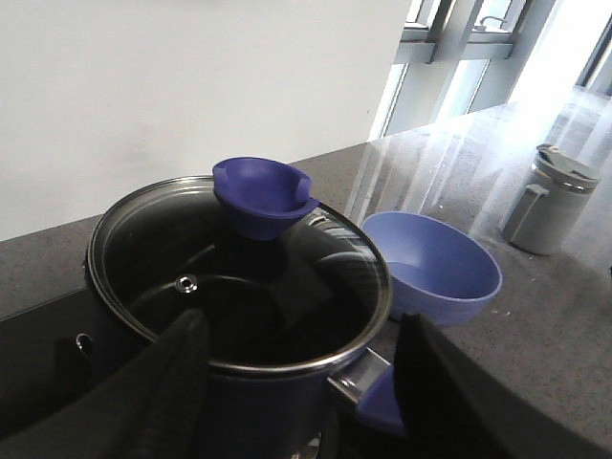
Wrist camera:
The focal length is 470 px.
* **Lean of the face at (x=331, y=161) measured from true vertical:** 90°
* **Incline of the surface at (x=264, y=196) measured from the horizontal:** 14°
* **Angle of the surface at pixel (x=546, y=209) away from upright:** 4°
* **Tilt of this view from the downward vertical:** 57°
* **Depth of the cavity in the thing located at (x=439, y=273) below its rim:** 6 cm
